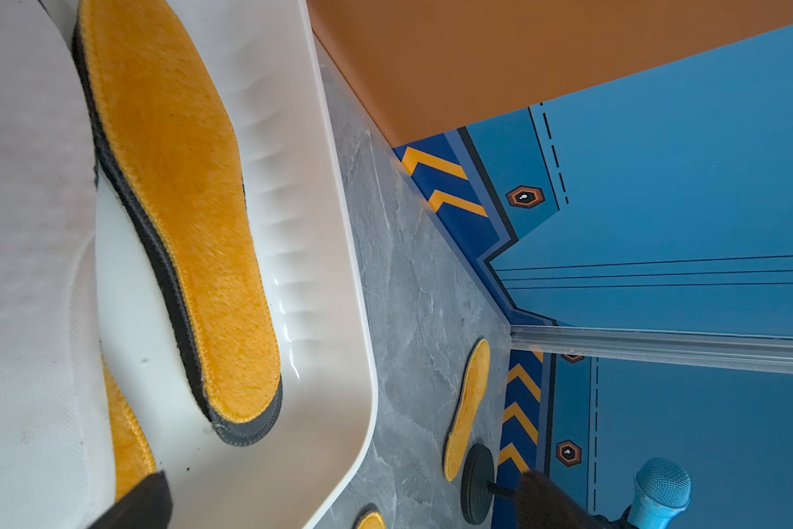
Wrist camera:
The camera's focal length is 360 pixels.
how much left or right till im lined up with the insole at pixel (165, 137)
Measure in inches. Roughly is fine.
4 inches left

The insole at pixel (165, 137) is how far from the camera? Measure in inches. Roughly is fine.
8 inches

wrist view, how much up or down to line the jaws with the insole at pixel (165, 137)? Measure in inches. Roughly is fine.
3 inches up

